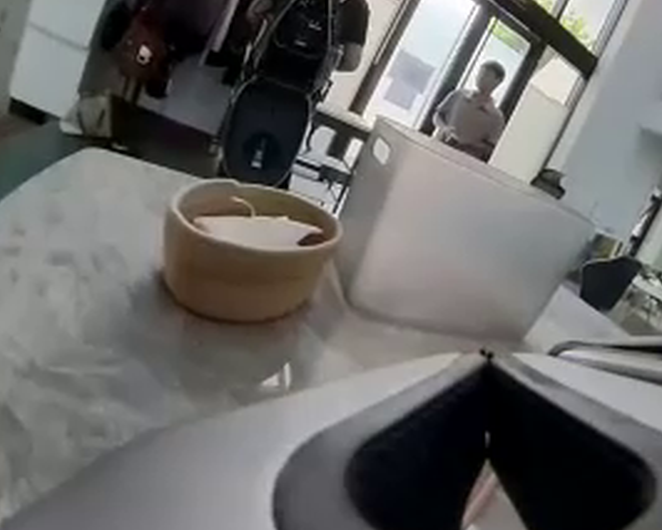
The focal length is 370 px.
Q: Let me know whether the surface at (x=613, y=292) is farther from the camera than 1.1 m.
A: Yes.
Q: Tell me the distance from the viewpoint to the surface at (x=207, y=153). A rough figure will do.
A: Roughly 3.17 m.
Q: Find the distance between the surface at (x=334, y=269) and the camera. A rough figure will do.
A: Roughly 0.59 m.
